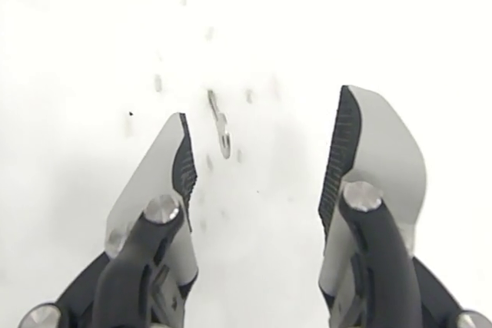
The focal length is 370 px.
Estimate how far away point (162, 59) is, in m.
0.17
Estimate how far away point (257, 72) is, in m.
0.17
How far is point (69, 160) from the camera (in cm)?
16.0
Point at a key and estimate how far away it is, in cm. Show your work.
Pixel: (219, 123)
Edges: (211, 89), (229, 158)
Apparent span = sqrt((229 - 211)^2 + (158 - 89)^2) = 71 px
True span: about 3.3 cm
Depth = focal length * true span / apparent span = 370 * 3.3 / 71 = 17.2 cm
